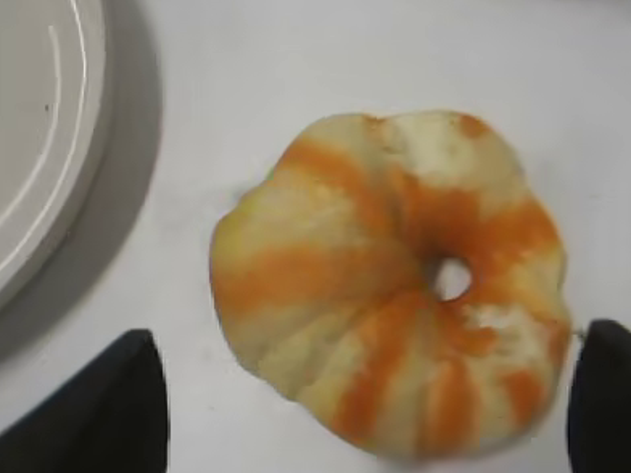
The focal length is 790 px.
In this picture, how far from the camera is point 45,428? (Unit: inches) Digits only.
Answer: 3.6
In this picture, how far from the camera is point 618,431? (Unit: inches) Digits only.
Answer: 3.9
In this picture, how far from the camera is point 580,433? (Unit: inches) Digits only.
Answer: 4.5
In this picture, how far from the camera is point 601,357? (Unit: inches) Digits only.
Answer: 4.1
